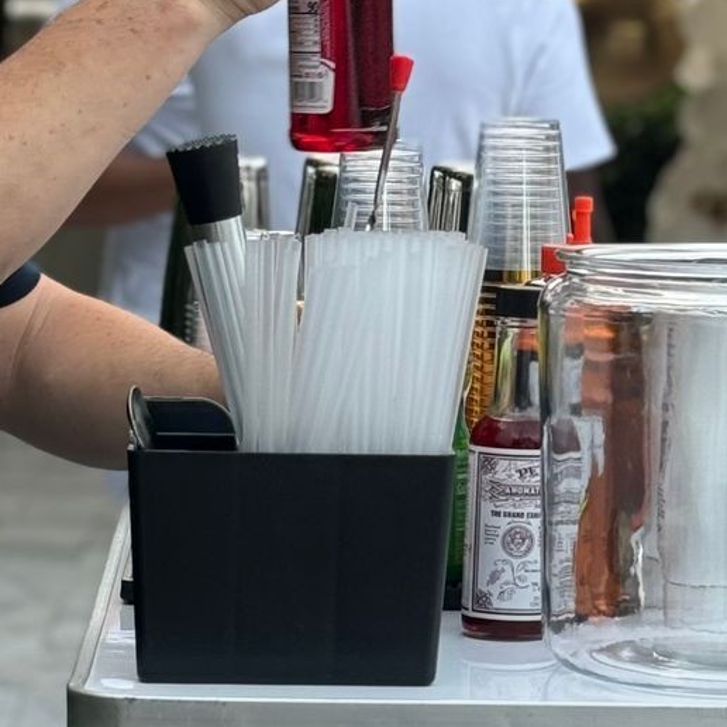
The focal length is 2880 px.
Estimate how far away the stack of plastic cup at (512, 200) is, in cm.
212.7
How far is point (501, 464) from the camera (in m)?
1.93
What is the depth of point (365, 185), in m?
2.09
